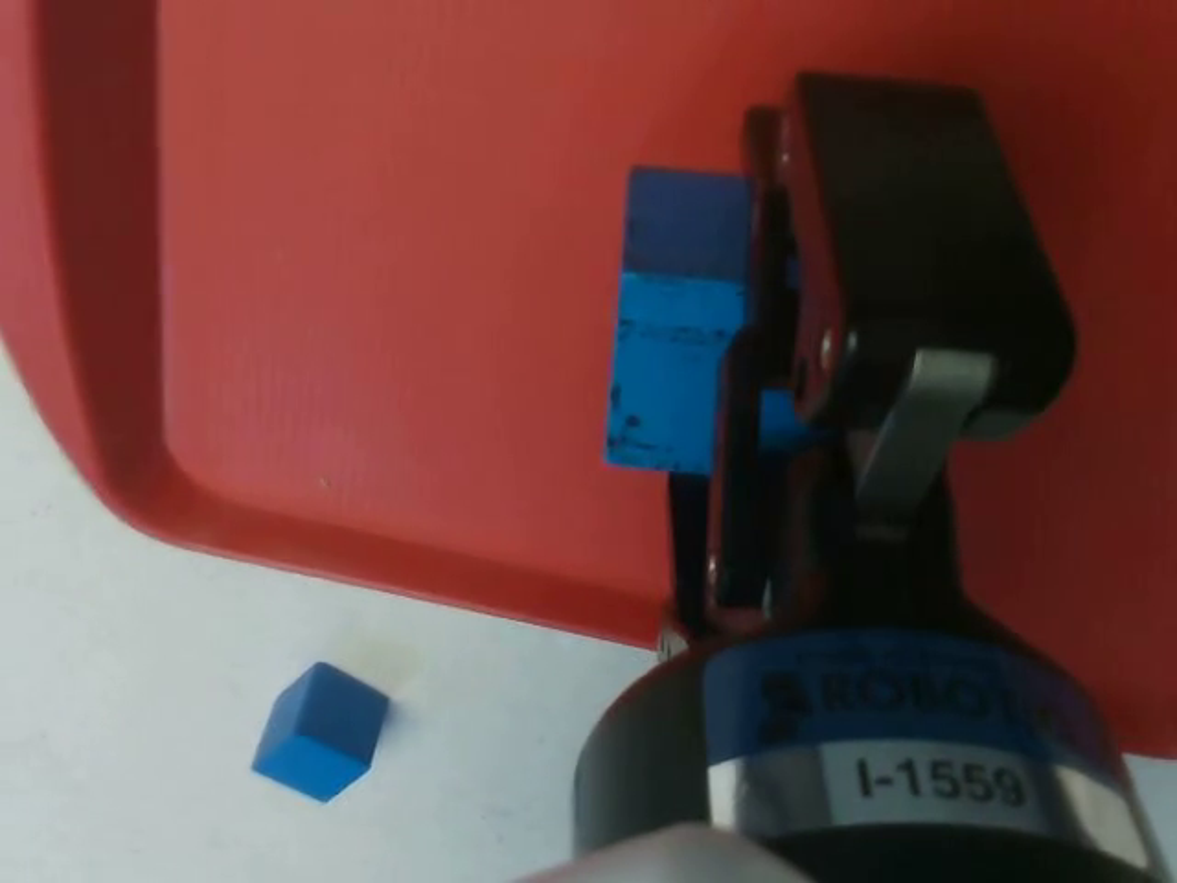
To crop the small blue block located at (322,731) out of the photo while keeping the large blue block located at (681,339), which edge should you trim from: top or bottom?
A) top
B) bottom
B
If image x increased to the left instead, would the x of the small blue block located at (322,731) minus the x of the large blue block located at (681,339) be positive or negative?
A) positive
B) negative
A
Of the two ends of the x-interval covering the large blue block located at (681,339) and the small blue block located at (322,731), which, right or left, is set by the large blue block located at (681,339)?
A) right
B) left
A
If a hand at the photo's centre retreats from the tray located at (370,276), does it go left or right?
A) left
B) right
B
